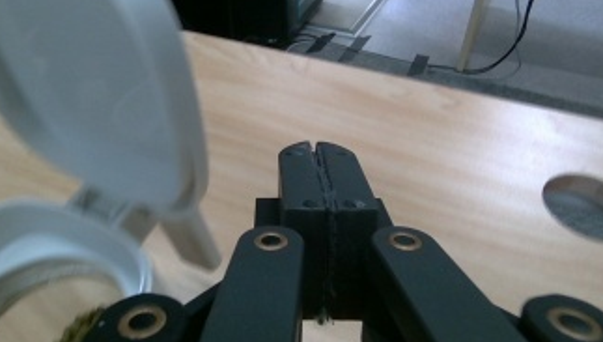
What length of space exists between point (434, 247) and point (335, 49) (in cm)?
152.0

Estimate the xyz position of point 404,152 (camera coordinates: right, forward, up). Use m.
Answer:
(0.068, 0.274, 0.013)

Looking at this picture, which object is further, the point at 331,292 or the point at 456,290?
the point at 331,292

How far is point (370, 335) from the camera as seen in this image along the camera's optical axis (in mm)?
78

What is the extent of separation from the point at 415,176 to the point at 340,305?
0.619 feet

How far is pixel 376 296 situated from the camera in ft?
0.256

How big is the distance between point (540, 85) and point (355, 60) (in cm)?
59.7

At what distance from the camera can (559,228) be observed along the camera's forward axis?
0.755 ft

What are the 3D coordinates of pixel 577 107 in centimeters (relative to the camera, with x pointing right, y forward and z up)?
(81.8, 123.1, 19.0)

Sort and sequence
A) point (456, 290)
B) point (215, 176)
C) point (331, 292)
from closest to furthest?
point (456, 290), point (331, 292), point (215, 176)

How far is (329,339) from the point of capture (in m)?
0.194

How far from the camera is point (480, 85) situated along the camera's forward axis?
1329mm

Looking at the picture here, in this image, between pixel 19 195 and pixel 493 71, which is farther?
pixel 493 71

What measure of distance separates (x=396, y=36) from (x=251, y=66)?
52.92 inches

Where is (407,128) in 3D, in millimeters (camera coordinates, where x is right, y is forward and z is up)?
(75, 290, 31)

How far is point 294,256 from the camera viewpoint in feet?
0.227

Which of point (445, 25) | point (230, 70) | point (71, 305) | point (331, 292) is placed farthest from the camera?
point (445, 25)

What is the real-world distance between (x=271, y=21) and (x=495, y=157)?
1.330m

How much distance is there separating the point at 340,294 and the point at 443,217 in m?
0.171

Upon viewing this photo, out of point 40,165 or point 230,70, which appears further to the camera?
point 230,70

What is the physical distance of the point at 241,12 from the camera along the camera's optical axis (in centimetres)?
136.9

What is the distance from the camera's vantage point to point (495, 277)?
0.213 m

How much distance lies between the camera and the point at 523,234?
229mm
